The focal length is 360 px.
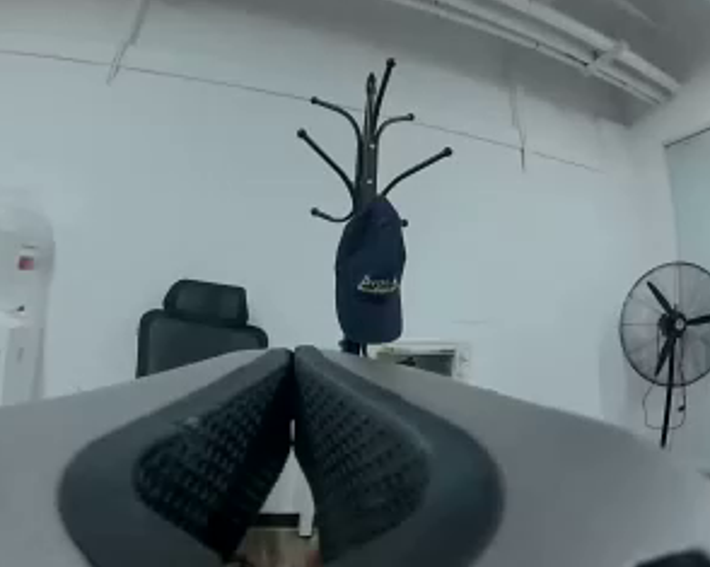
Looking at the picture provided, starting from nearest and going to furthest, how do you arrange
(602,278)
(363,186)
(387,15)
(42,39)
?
(363,186)
(42,39)
(387,15)
(602,278)

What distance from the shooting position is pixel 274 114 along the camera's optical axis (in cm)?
180.8

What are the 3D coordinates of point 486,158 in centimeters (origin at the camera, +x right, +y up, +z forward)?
(91.0, 79.7, 234.3)

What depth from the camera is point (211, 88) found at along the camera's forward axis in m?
1.67

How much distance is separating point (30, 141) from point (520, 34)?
308.3 centimetres

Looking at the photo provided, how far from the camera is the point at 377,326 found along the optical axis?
742 millimetres

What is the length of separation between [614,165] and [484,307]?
2002 millimetres

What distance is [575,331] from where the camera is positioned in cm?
258.4

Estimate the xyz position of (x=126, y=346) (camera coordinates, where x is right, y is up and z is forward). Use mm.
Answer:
(-1036, -349, 1559)

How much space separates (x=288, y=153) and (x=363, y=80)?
0.72 metres

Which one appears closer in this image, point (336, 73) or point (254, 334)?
point (254, 334)

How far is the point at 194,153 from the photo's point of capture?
1649 millimetres

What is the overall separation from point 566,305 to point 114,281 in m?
2.79

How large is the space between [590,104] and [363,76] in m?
2.31

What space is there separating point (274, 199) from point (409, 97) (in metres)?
1.13

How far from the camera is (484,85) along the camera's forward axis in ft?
7.84

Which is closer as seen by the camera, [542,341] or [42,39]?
[42,39]

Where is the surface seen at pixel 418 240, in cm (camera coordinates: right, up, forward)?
(36.8, 23.9, 211.9)

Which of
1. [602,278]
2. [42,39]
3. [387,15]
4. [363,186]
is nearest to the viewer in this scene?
[363,186]

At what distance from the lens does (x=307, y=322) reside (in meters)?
1.88

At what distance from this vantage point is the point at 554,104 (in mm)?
2666

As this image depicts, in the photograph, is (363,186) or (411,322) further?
(411,322)

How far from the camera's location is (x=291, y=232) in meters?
1.84
